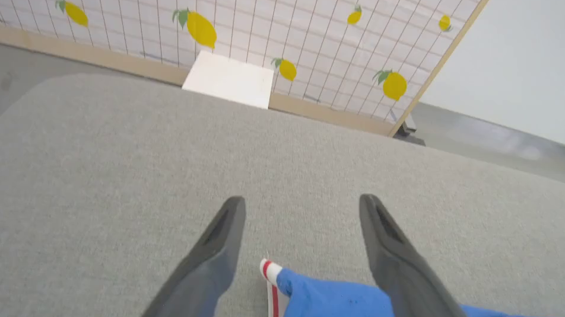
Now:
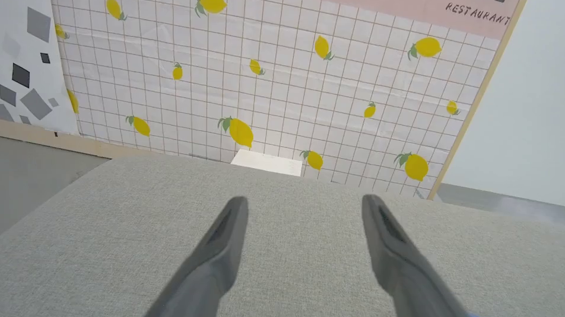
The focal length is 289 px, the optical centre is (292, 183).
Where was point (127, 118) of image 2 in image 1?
[57, 2]
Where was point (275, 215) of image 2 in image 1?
[244, 172]
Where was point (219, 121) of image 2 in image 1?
[174, 14]
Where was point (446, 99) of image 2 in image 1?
[440, 12]
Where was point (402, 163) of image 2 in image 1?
[380, 80]
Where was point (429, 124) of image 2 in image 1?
[416, 40]
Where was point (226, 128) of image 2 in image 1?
[183, 24]
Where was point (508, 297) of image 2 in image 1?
[460, 259]
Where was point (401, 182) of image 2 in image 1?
[377, 100]
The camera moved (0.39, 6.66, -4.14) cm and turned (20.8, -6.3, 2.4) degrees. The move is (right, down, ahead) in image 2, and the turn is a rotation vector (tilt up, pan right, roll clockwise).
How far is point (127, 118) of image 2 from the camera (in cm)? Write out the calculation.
Match in image 1: (57, 2)
Lens distortion: too large to triangulate
Estimated depth ≈ 97.4 cm
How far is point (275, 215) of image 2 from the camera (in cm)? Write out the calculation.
Match in image 1: (244, 172)
Lens distortion: small
Corrected for the turn = (244, 172) rotated by (-20.8, 6.3, -2.4) degrees = (277, 281)
Disparity in y = 281 - 215 = 66 px
Pixels from centre = 281 - 183 = 98 px
Depth = (focal length × move down - pixels from centre × move ahead) / disparity = (289 × 6.66 - 98 × (-4.14)) / 66 = (1924.74 - (-405.72)) / 66 = 2330.46 / 66 = 35.3 cm
